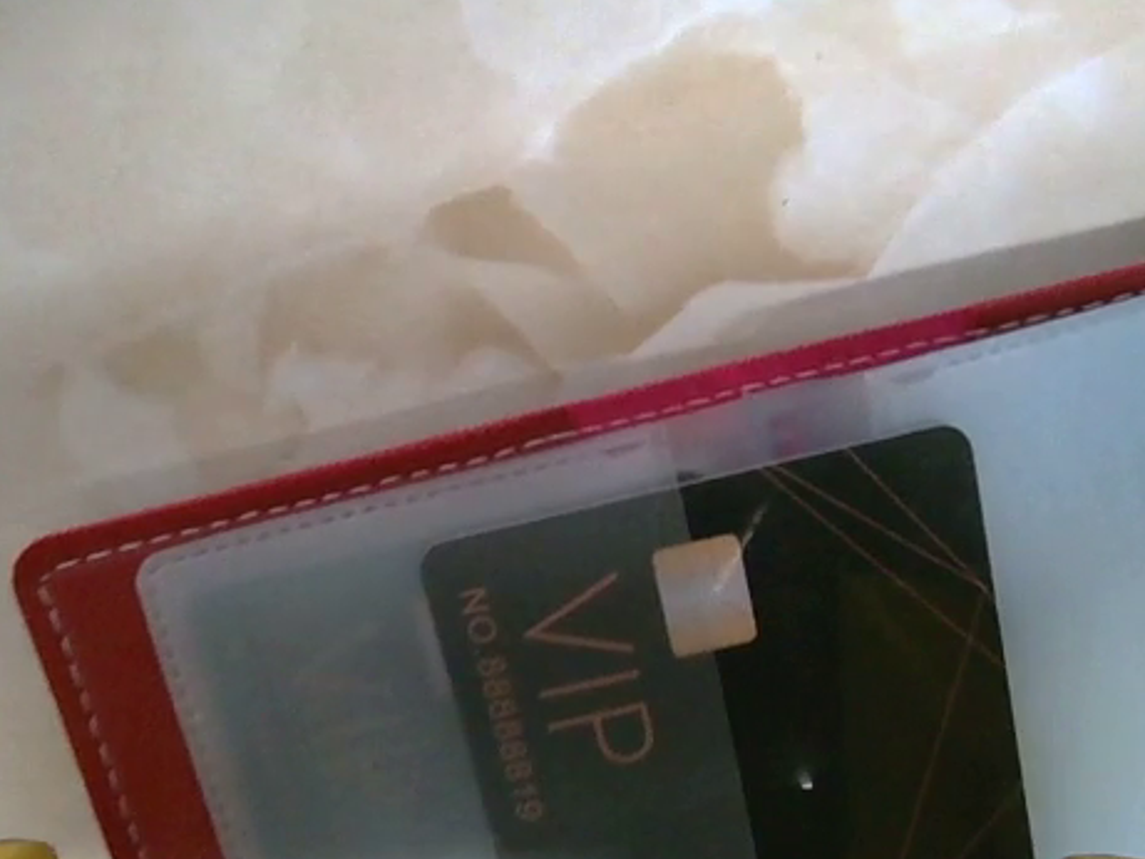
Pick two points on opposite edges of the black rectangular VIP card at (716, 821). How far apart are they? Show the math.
Actual span ~ 5.4 cm
Endpoints: (503, 855), (1018, 775)
Span in the image = sqrt((1018 - 503)**2 + (855 - 775)**2) = 521 px
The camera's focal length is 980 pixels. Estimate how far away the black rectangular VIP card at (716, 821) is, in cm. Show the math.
Distance = focal length * actual span / span in the image = 980 * 5.4 / 521 = 10.2 cm
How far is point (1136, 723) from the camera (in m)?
0.102
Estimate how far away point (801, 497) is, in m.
0.094
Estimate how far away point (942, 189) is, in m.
0.103
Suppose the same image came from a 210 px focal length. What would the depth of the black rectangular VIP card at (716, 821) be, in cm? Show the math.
Distance = focal length * actual span / span in the image = 210 * 5.4 / 521 = 2.2 cm
